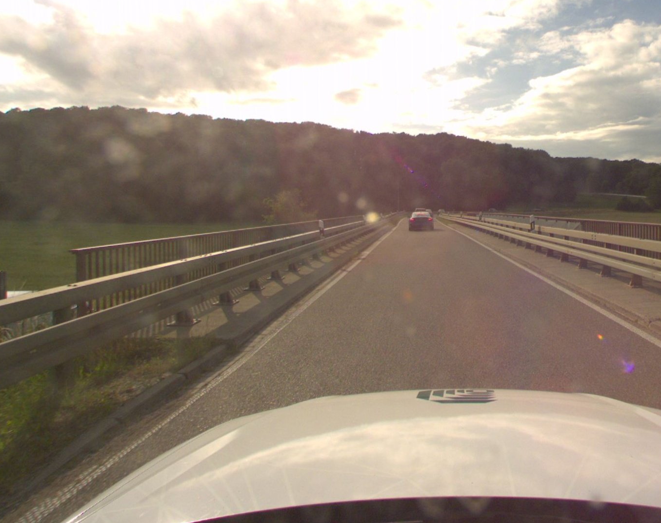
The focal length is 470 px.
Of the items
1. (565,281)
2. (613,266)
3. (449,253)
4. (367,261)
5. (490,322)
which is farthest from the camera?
(449,253)

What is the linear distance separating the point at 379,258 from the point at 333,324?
320 inches

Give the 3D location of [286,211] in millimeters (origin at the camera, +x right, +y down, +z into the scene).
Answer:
(-3965, -4876, 48781)

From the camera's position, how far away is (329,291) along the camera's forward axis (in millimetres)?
8971

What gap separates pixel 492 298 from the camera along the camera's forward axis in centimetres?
723

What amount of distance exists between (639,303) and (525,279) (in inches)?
124

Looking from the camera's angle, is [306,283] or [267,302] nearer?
[267,302]

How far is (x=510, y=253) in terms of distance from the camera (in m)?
13.6

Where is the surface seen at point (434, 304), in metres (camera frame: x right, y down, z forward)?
(1.59, 0.66, 7.12)

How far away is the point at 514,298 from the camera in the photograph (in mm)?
7069

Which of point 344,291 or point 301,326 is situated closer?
point 301,326

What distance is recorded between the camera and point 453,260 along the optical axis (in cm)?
1287

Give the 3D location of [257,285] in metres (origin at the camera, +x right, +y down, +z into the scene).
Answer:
(-1.22, 0.42, 9.33)

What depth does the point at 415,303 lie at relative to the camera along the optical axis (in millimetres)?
7344

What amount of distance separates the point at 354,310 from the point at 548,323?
283 cm

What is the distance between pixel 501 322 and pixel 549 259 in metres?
5.98

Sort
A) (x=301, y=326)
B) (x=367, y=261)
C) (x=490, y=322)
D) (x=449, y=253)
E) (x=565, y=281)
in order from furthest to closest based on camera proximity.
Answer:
(x=449, y=253), (x=367, y=261), (x=565, y=281), (x=301, y=326), (x=490, y=322)

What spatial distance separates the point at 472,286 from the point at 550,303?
1859 millimetres

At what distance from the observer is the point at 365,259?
14.2 meters

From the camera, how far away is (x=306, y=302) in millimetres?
8098

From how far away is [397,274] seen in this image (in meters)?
10.6

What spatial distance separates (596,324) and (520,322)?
0.92 metres

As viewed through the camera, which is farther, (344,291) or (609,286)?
(344,291)
